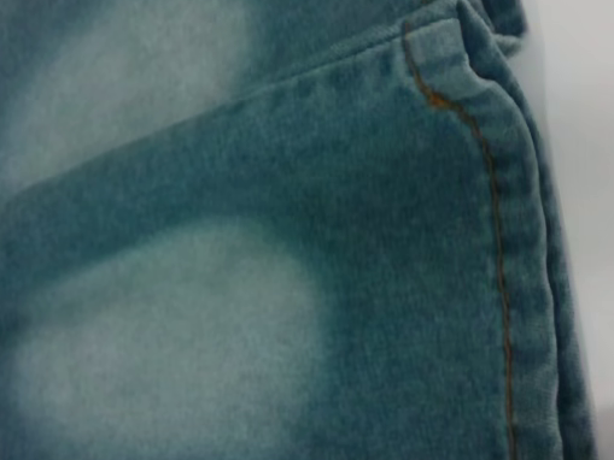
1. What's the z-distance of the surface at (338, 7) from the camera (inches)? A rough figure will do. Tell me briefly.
Close to 10in.
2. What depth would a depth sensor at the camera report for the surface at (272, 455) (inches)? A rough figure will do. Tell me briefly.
Around 10in.
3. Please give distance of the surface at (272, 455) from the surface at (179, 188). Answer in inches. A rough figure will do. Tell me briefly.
Estimated: 4in.
